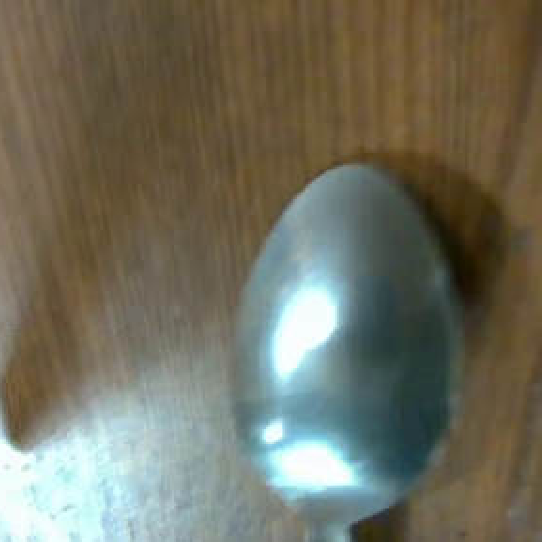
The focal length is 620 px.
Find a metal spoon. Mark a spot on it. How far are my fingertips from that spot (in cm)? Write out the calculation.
Where the fingertips would meet: pixel (261, 505), depth ≈ 9.5 cm
Metal spoon: pixel (349, 338), depth ≈ 7.3 cm
Ahead = object depth - fingertip depth = 7.3 - 9.5 = -2.2 cm
Right of the fingertips ≈ 1.1 cm
Down from the fingertips ≈ -2.7 cm
Distance = √(ahead² + right² + down²) = √((-2.2)² + 1.1² + (-2.7)²) = 3.7 cm
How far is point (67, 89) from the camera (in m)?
0.08
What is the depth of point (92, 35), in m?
0.07
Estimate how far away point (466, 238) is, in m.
0.08
